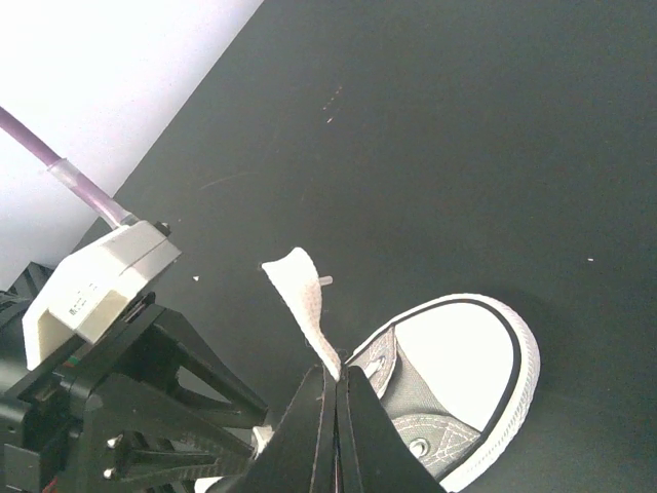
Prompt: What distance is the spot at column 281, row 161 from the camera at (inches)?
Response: 15.8 in.

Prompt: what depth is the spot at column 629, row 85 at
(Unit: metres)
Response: 0.263 m.

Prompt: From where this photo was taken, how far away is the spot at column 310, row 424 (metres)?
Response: 0.069 m.

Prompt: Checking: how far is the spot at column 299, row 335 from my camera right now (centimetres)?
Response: 30.3 cm.

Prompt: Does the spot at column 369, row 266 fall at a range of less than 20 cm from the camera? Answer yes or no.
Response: No.

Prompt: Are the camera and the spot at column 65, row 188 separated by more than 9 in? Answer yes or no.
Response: Yes.

